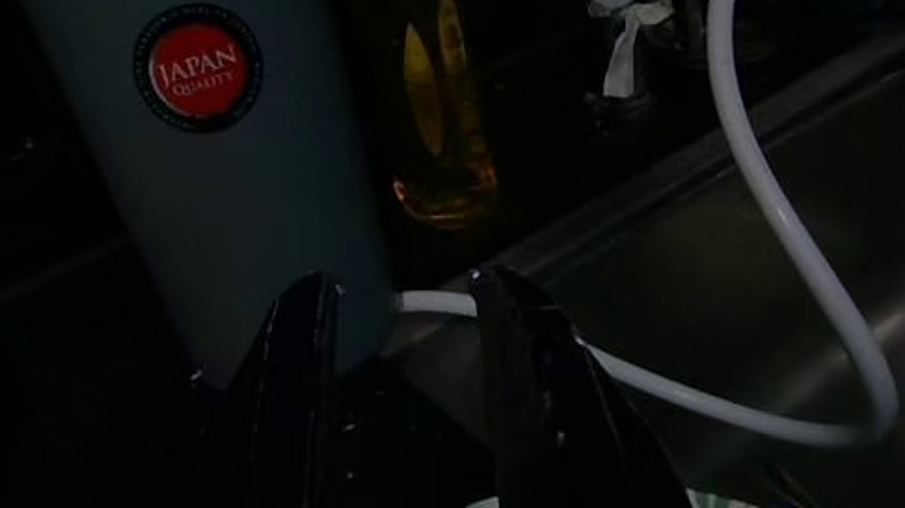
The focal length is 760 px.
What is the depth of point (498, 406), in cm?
8.7
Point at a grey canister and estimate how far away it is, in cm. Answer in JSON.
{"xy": [189, 84], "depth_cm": 26.8}
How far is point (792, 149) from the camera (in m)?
0.499
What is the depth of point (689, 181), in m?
0.471
